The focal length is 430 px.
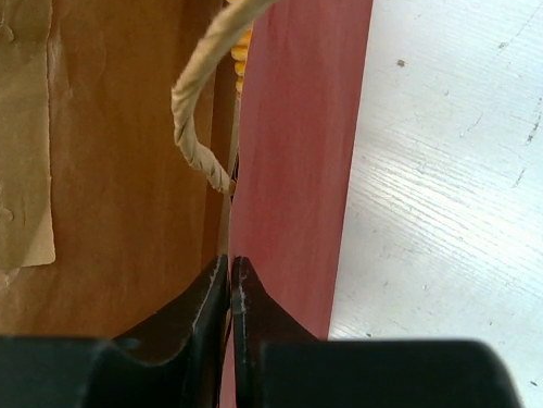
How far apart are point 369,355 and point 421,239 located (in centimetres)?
33.9

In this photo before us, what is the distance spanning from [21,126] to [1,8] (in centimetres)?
4.4

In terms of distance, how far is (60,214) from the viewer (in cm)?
17.7

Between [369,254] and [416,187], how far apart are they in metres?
0.07

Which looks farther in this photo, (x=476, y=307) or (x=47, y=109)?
(x=476, y=307)

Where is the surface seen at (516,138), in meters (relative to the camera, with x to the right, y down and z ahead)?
(0.187, -0.050, 0.335)

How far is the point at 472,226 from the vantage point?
13.44 inches

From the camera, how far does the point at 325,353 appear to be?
3.2 cm

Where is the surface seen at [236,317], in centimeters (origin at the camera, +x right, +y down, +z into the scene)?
(-0.8, 2.4, 9.0)

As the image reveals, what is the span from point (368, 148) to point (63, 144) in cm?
25.3

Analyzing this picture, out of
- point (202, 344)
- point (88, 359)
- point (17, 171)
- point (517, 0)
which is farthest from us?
point (517, 0)

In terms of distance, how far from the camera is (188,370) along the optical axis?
0.166 ft

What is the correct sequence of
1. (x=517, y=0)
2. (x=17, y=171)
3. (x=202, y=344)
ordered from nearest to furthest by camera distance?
(x=202, y=344)
(x=17, y=171)
(x=517, y=0)

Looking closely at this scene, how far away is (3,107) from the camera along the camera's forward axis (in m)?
0.16

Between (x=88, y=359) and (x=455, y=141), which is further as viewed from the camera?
(x=455, y=141)

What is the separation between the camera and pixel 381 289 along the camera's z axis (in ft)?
1.18

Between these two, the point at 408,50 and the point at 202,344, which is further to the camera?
the point at 408,50

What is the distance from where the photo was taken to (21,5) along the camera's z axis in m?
0.16

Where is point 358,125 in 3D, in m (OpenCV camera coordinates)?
(0.074, -0.066, 0.367)

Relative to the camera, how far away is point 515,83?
13.23 inches

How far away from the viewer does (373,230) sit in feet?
1.19

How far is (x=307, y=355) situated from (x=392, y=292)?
344 mm

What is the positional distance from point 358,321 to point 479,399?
0.35 m
